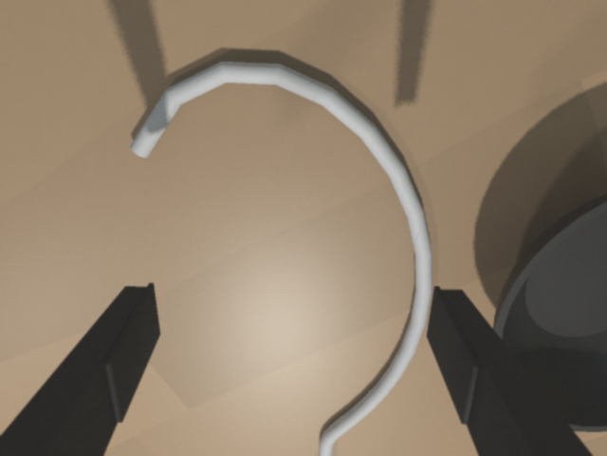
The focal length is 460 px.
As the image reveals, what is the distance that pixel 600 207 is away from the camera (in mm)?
138

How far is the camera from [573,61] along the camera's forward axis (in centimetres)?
14.9

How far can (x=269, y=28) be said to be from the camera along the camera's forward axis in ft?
0.455

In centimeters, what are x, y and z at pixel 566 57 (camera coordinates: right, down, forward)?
(8.4, -5.5, 14.8)

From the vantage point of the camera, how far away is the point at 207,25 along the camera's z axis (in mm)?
137

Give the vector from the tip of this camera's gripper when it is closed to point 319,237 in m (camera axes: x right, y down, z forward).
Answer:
(0.008, -0.017, 0.054)

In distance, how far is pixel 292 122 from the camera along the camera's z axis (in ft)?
0.496

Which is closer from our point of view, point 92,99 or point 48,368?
point 92,99

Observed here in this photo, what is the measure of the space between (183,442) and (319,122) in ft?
0.511

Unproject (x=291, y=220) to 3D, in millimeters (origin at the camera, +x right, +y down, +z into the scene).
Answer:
(-4, -3, 166)

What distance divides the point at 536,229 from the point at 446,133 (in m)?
0.054

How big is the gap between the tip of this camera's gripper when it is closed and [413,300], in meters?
0.083

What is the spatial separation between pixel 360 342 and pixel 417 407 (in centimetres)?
4.8

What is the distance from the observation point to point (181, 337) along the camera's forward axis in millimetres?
185

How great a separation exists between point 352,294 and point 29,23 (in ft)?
0.455

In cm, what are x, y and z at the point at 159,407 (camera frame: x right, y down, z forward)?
(-6.2, 7.7, 20.0)

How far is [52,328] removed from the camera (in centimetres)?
17.9

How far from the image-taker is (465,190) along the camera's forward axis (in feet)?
0.544

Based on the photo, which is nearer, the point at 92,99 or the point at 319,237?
the point at 92,99

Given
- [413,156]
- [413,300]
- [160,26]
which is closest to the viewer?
[160,26]

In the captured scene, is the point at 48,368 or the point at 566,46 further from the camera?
the point at 48,368

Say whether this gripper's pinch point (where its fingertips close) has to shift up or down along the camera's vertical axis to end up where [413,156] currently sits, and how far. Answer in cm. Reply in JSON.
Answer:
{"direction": "up", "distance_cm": 4.5}

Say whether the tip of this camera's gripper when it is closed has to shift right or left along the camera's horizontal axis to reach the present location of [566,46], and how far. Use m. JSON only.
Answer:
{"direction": "right", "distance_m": 0.086}

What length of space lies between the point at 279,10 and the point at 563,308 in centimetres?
15.6

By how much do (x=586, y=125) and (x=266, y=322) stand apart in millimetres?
136

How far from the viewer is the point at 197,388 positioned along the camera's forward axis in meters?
0.197

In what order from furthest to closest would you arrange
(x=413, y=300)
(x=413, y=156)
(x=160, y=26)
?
1. (x=413, y=300)
2. (x=413, y=156)
3. (x=160, y=26)
